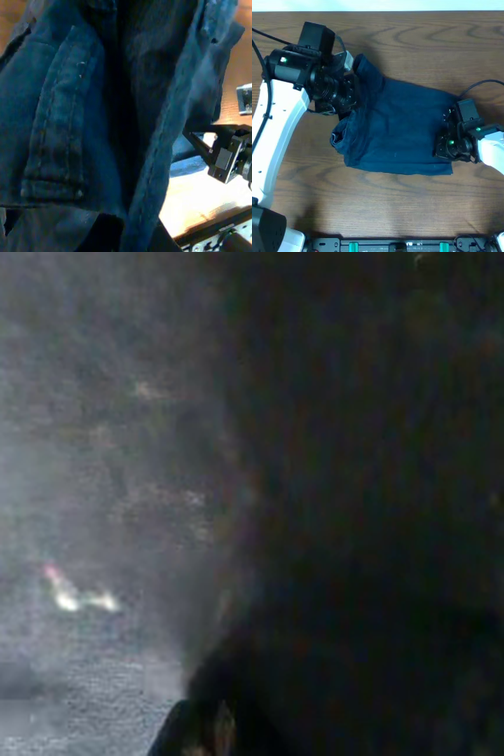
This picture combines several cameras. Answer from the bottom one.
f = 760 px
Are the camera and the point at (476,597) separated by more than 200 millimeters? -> No.
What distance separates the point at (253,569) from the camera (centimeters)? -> Approximately 8.7 centimeters.
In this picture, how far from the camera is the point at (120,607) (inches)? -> Approximately 3.6 inches.
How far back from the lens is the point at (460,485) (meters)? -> Approximately 0.079 meters.
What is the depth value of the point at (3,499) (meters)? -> Approximately 0.092 meters.
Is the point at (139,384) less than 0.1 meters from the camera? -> Yes.
